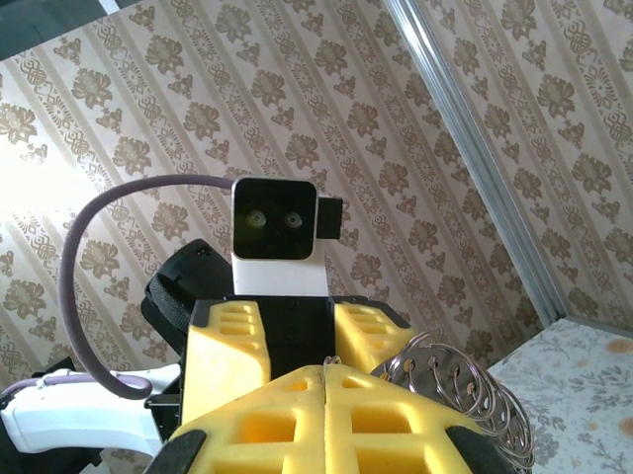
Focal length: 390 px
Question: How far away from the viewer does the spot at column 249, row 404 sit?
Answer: About 72 mm.

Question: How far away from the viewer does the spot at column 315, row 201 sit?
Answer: About 197 mm.

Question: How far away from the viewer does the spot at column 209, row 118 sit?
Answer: About 726 mm.

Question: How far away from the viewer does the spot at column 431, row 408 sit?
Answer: About 69 mm.

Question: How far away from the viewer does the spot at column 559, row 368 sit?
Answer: About 676 mm.

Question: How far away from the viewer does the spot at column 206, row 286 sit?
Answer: About 263 mm.

